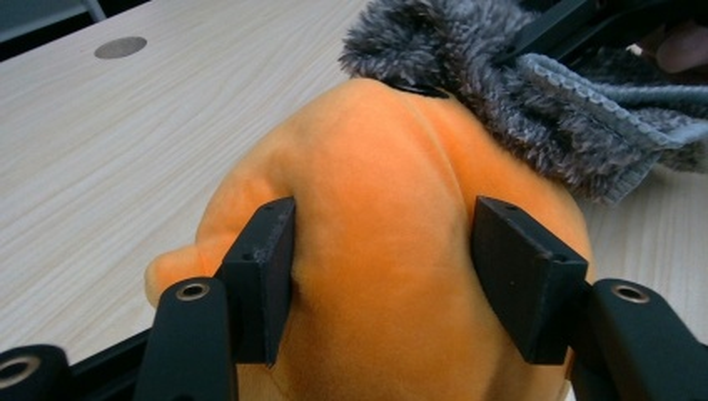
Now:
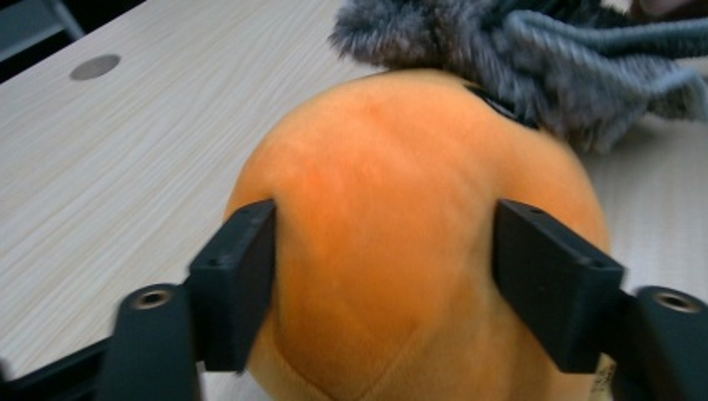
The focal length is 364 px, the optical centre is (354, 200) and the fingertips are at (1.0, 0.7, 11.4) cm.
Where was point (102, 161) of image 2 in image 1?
[120, 141]
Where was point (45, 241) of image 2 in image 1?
[51, 217]
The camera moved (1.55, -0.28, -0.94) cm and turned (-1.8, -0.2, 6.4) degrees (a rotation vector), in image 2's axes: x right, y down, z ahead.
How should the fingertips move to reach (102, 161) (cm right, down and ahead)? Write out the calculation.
In image 1: (120, 141)
Lens distortion: small
Without the rotation = (120, 141) rotated by (1.8, 0.2, -6.4) degrees = (115, 156)
Parallax in x = 115 − 102 = 13 px
Pixels from centre = 115 − 354 = -239 px
Depth = (focal length × move right − pixels from centre × move ahead) ÷ parallax = (364 × 1.55 − (-239) × (-0.94)) ÷ 13 = (564.2 − 224.66) ÷ 13 = 339.54 ÷ 13 = 26.1 cm
Right of the camera ≈ -18.2 cm
Down from the camera ≈ -2.9 cm
Offset = (right, down, depth) − fingertips = (-18.2, -2.9, 26.1) − (1.0, 0.7, 11.4) = (-19.2, -3.6, 14.7) cm
Would closing now pinch that exact spot? no
